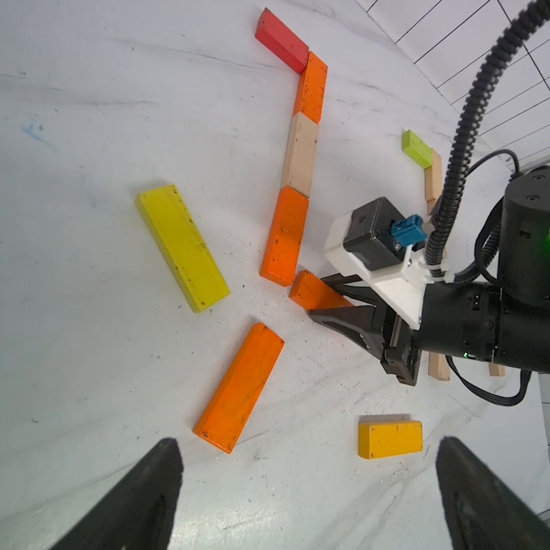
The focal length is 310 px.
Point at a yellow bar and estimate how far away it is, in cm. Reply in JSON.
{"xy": [168, 220], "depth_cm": 22.2}
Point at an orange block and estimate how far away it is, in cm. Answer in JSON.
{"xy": [227, 413], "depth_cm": 22.3}
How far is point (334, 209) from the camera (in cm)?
35.7
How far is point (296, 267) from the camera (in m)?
0.306
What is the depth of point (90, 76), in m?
0.219
